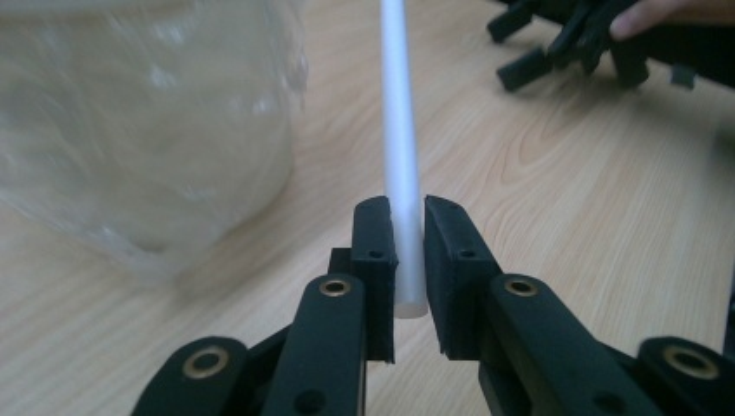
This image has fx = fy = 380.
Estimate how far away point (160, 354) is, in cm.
16.3
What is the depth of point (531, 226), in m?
0.23
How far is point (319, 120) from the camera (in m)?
0.28
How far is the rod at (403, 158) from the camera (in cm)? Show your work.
True span ≈ 1.0 cm
Opposite edges: (385, 160), (416, 158)
Apparent span = sqrt((416 - 385)^2 + (160 - 158)^2) = 31 px
Depth = focal length * true span / apparent span = 380 * 1.0 / 31 = 12.3 cm
